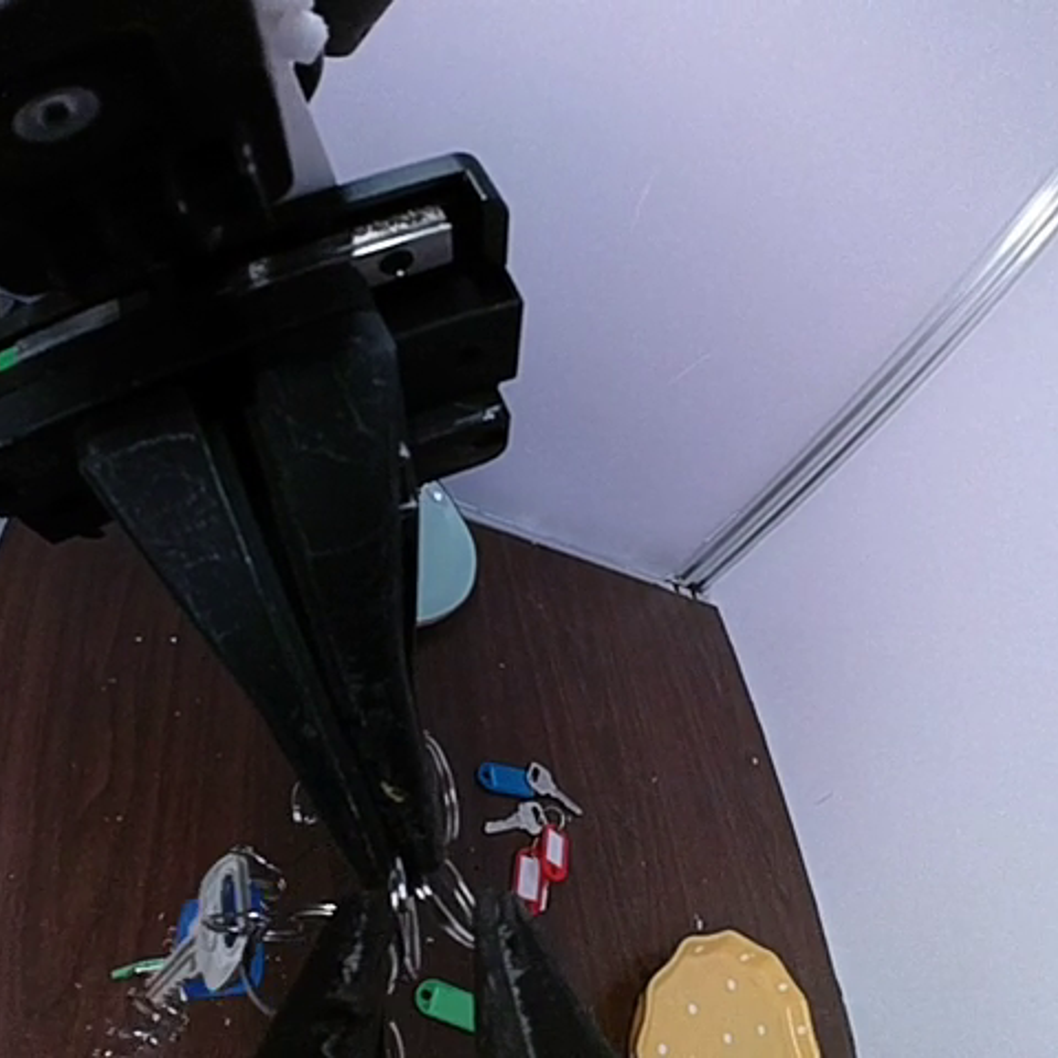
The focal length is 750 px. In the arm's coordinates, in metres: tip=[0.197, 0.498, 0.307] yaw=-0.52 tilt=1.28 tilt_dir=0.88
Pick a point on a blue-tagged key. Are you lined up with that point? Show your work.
Blue-tagged key: at (505, 781)
Spot straight below the gripper: (112, 1051)
Offset right in the picture ≈ 0.225 m
Offset up in the picture ≈ 0.209 m
Picture right, in the arm's axes = (cos(yaw), sin(yaw)) = (cos(-0.52), sin(-0.52)) = (0.868, -0.497)
Picture up, in the arm's axes = (-sin(yaw), cos(yaw)) = (0.497, 0.868)
Move = offset right * picture right + offset up * picture up = 0.225 * (0.868, -0.497) + 0.209 * (0.497, 0.868) = (0.299, 0.070) m
Target = tip + move = (0.197, 0.498) + (0.299, 0.070) = (0.496, 0.568) m
Length of the move = sqrt(0.299^2 + 0.070^2) = 0.307 m
Lined up (within 0.02 m)? 0.307 >= 0.02, so no
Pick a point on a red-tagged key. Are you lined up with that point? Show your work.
Red-tagged key: at (554, 847)
Spot straight below the gripper: (112, 1051)
Offset right in the picture ≈ 0.261 m
Offset up in the picture ≈ 0.166 m
Picture right, in the arm's axes = (cos(yaw), sin(yaw)) = (cos(-0.52), sin(-0.52)) = (0.868, -0.497)
Picture up, in the arm's axes = (-sin(yaw), cos(yaw)) = (0.497, 0.868)
Move = offset right * picture right + offset up * picture up = 0.261 * (0.868, -0.497) + 0.166 * (0.497, 0.868) = (0.309, 0.014) m
Target = tip + move = (0.197, 0.498) + (0.309, 0.014) = (0.506, 0.512) m
Length of the move = sqrt(0.309^2 + 0.014^2) = 0.309 m
Lined up (within 0.02 m)? 0.309 >= 0.02, so no
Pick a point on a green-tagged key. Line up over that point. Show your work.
Green-tagged key: at (441, 1001)
Spot straight below the gripper: (112, 1051)
Offset right in the picture ≈ 0.173 m
Offset up in the picture ≈ 0.053 m
Picture right, in the arm's axes = (cos(yaw), sin(yaw)) = (cos(-0.52), sin(-0.52)) = (0.868, -0.497)
Picture up, in the arm's axes = (-sin(yaw), cos(yaw)) = (0.497, 0.868)
Move = offset right * picture right + offset up * picture up = 0.173 * (0.868, -0.497) + 0.053 * (0.497, 0.868) = (0.177, -0.040) m
Target = tip + move = (0.197, 0.498) + (0.177, -0.040) = (0.374, 0.458) m
Length of the move = sqrt(0.177^2 + (-0.040)^2) = 0.181 m
Lined up before moving (within 0.02 m)? 0.181 >= 0.02, so no
